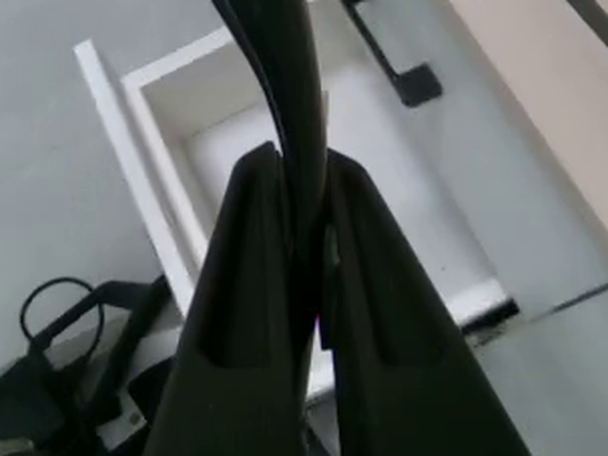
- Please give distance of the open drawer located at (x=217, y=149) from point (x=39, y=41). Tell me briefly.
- About 24.7 in.
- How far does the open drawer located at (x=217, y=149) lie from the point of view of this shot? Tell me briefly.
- About 27.4 in.
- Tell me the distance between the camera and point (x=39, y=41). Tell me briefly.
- 44.2 in, roughly.
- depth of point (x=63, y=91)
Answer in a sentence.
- It's 43.1 in away.
